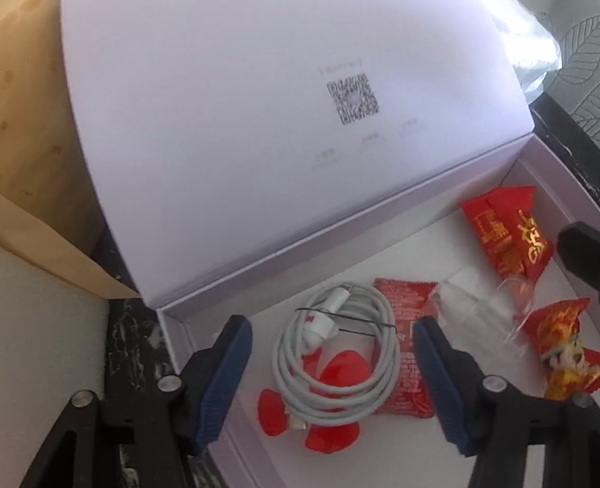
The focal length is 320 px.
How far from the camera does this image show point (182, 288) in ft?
0.397

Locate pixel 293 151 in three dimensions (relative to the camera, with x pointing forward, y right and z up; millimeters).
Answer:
(121, -3, 36)

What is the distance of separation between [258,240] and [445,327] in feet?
0.357

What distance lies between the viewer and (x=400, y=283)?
0.166 m

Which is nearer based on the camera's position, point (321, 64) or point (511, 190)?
point (321, 64)

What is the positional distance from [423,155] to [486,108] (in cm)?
5.1

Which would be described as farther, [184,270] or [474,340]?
[474,340]

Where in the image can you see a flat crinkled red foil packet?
[409,356]

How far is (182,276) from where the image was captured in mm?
120

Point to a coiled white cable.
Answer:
[339,362]

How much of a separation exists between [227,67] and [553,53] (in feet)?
0.694

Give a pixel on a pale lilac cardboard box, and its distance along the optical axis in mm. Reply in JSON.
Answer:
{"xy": [565, 194], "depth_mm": 137}

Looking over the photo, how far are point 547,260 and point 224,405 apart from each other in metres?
0.190

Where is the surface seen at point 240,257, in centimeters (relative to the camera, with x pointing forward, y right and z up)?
(12.4, -2.3, -0.5)

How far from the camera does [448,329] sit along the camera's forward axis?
0.507ft

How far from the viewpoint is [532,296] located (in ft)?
0.477

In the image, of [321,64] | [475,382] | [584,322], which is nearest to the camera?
[475,382]

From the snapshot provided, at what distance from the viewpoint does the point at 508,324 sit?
149 millimetres

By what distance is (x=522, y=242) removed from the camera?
0.463 feet

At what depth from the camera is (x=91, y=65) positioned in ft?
0.328
